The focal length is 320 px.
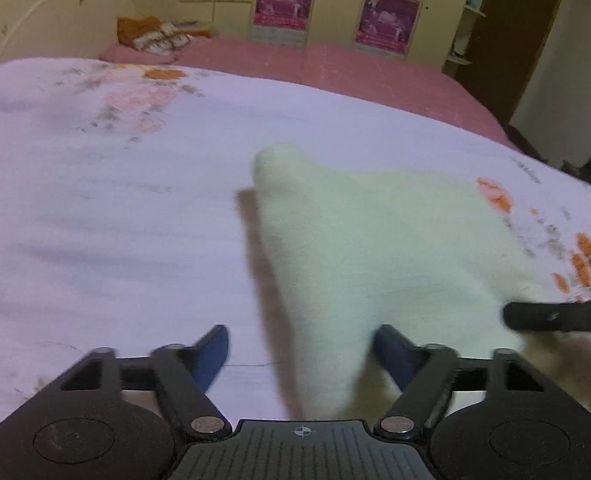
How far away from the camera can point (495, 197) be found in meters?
0.323

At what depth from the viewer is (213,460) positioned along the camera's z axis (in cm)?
5.0

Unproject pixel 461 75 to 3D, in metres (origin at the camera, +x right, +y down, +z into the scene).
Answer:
(1.592, -1.634, 2.564)

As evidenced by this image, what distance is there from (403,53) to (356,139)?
2.353m

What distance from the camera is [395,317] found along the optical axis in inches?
6.02

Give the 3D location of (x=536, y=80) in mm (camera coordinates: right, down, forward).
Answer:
(2536, -1758, 2430)

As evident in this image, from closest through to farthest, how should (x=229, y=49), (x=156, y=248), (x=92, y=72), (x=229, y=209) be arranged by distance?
(x=156, y=248), (x=229, y=209), (x=92, y=72), (x=229, y=49)

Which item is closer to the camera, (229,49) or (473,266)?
(473,266)

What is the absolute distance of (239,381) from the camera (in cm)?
16.0

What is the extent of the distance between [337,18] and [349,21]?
0.092 meters

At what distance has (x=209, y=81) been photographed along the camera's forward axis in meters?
0.369

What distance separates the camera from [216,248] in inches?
8.37

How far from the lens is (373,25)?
197.2 centimetres

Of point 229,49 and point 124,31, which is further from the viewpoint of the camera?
point 229,49

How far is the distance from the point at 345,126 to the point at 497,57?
3.265m

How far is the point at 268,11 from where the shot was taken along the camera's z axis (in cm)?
191.5

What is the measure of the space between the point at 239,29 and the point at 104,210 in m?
2.378
